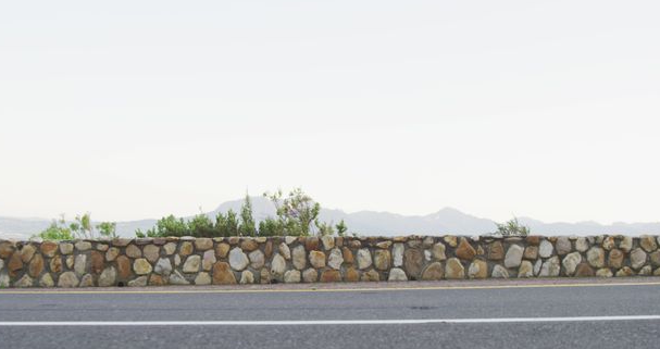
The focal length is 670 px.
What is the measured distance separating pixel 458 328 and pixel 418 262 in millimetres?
6479

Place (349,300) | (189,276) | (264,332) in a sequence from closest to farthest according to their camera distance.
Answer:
(264,332)
(349,300)
(189,276)

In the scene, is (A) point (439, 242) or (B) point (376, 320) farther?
(A) point (439, 242)

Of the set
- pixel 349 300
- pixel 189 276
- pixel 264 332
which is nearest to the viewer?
pixel 264 332

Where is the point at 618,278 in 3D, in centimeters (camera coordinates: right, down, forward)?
(533, 193, 1241)

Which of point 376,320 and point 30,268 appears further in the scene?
point 30,268

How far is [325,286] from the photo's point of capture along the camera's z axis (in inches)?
455

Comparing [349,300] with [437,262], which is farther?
[437,262]

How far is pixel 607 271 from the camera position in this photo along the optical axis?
42.2 ft

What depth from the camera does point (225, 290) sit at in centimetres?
1101

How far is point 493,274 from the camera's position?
1260 cm

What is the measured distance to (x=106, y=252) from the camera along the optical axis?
1264 cm

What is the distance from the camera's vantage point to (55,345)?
560 centimetres

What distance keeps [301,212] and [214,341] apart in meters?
16.6

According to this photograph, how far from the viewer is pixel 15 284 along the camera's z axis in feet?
41.2

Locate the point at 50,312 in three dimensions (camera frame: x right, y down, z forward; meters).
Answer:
(-3.23, 1.60, 7.79)

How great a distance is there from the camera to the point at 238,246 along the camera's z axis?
1262 cm

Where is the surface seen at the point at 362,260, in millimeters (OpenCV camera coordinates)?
(610, 1606, 12568)

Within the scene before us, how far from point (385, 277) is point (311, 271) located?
4.53 ft

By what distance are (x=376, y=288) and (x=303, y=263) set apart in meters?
2.08

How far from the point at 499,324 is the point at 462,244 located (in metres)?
6.42

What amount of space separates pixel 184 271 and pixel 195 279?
0.27 m

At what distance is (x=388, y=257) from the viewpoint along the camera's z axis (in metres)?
12.6
